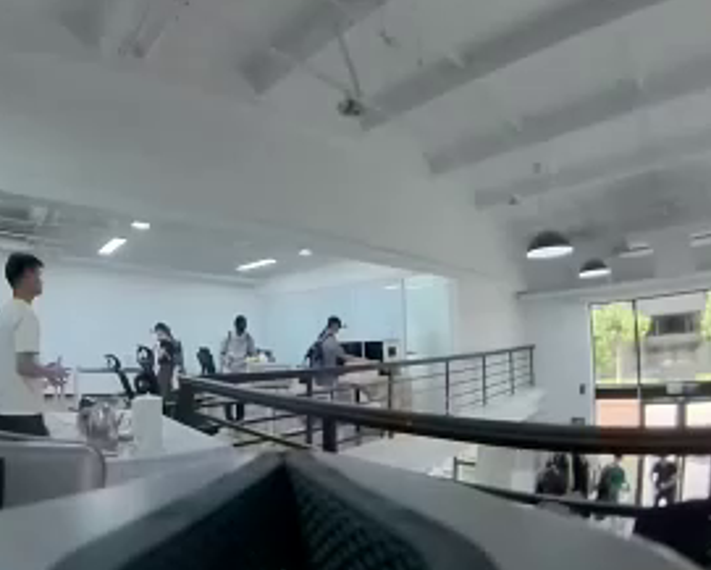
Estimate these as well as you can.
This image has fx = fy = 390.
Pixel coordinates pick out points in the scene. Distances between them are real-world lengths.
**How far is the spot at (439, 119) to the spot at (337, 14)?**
2.15 m.

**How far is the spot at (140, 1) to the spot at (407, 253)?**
3.83 m.

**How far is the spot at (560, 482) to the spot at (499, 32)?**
7.64 m.

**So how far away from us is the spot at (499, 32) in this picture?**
3.08 m.

